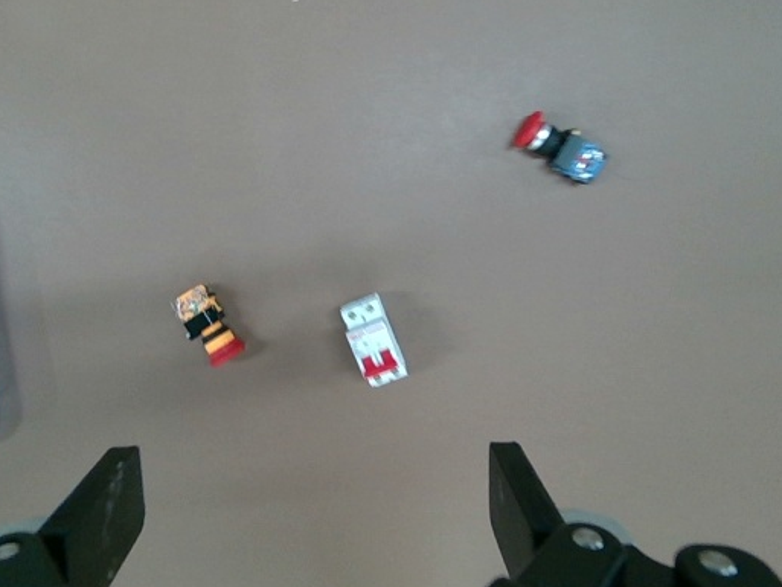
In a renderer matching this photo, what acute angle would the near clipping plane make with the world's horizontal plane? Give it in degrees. 11°
